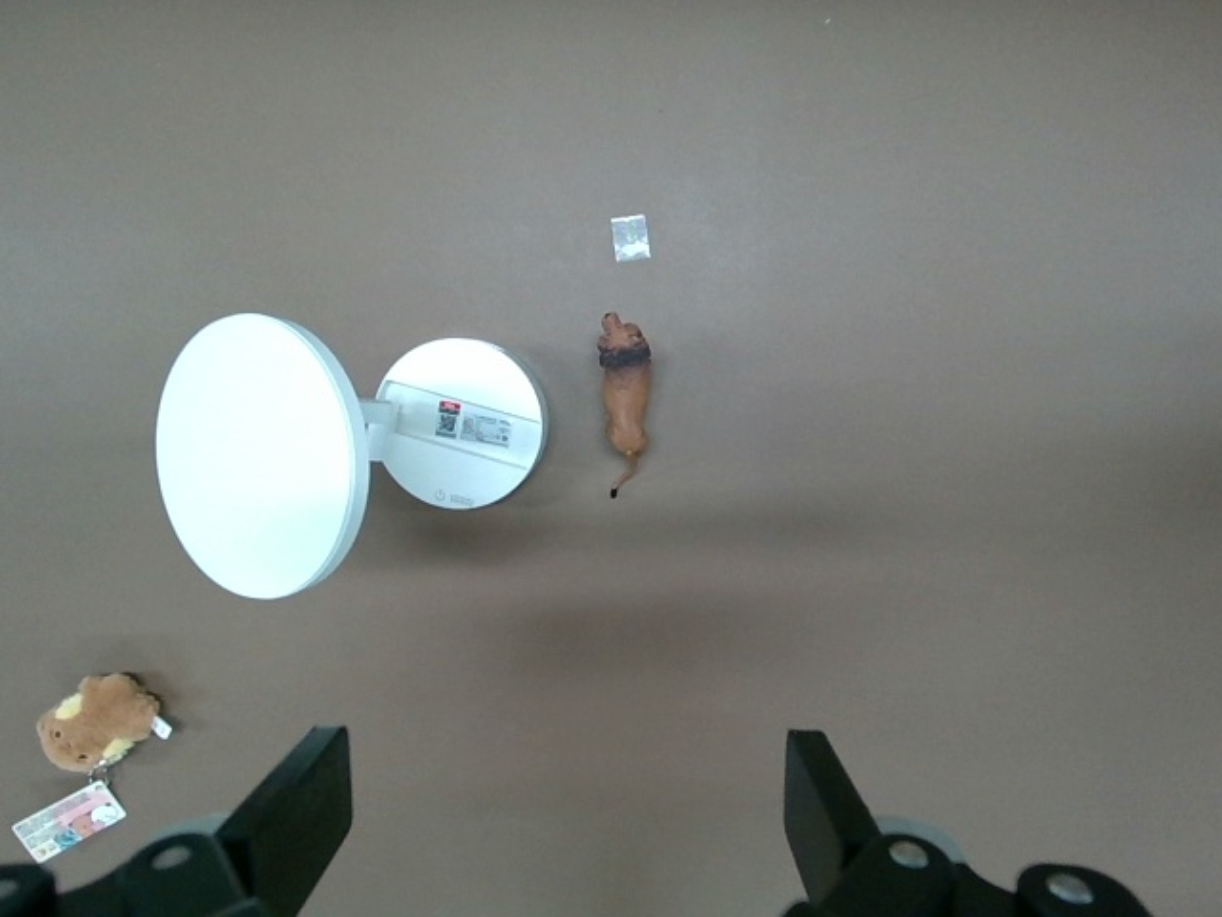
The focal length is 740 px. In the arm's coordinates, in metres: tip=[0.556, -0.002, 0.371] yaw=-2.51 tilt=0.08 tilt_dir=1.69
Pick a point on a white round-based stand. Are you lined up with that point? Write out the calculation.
White round-based stand: at (270, 440)
Where the gripper would land: (624, 468)
Offset right in the image ≈ -0.133 m
Offset up in the image ≈ 0.053 m
Image right, in the arm's axes = (cos(yaw), sin(yaw)) = (cos(-2.51), sin(-2.51)) = (-0.807, -0.590)
Image up, in the arm's axes = (-sin(yaw), cos(yaw)) = (0.590, -0.807)
Move = offset right × image right + offset up × image up = -0.133 × (-0.807, -0.590) + 0.053 × (0.590, -0.807) = (0.139, 0.036) m
Goal = tip + move = (0.556, -0.002) + (0.139, 0.036) = (0.695, 0.034) m
Distance to move = √(0.139² + 0.036²) = 0.144 m
Lined up (within 0.02 m)? 0.144 ≥ 0.02, so no
